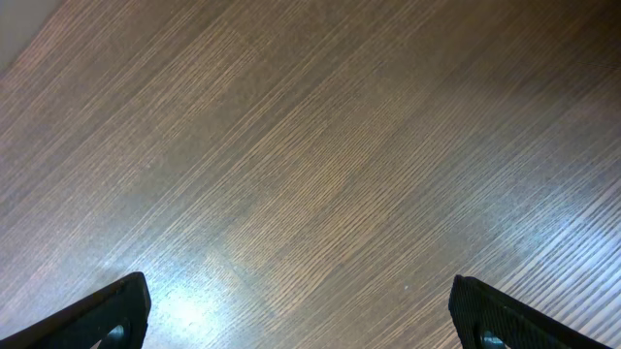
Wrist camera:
point x=406, y=125 camera distance (m): 0.297
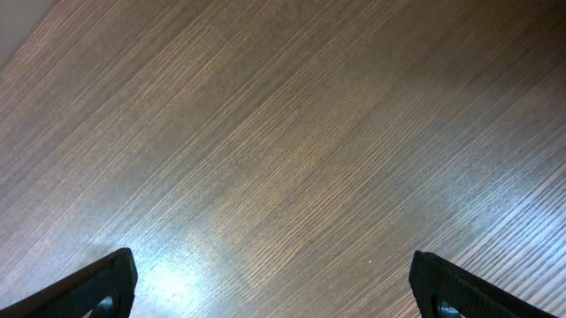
point x=110, y=73 camera distance (m): 0.318
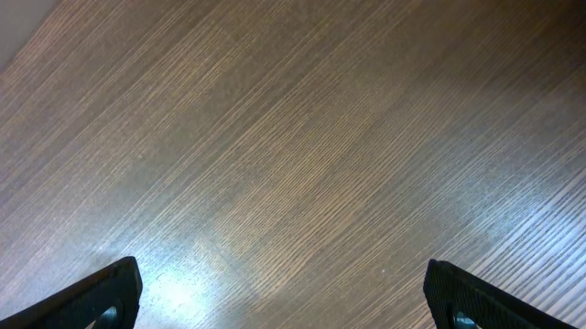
point x=100, y=170 camera distance (m): 0.321
